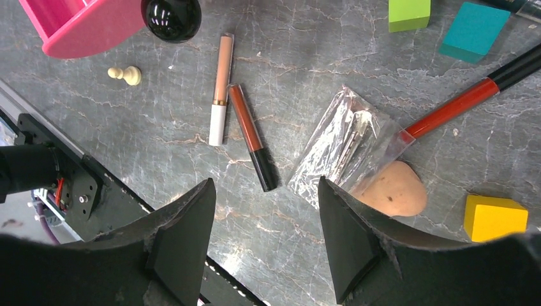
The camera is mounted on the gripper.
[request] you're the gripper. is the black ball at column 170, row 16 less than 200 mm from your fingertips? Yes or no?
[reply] yes
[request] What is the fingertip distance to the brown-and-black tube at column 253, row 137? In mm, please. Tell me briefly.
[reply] My estimate: 105 mm.
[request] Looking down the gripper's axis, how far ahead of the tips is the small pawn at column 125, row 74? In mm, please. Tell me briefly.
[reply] 180 mm or so.
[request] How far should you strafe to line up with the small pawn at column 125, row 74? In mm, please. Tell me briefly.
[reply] Maybe 158 mm to the left.
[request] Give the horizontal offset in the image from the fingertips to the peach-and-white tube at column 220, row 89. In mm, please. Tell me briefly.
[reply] Around 44 mm to the left.
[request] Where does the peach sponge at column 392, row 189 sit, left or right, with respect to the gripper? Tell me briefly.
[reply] Pretty sure it's right.
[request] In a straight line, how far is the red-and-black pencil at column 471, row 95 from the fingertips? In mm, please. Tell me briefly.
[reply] The gap is 146 mm.
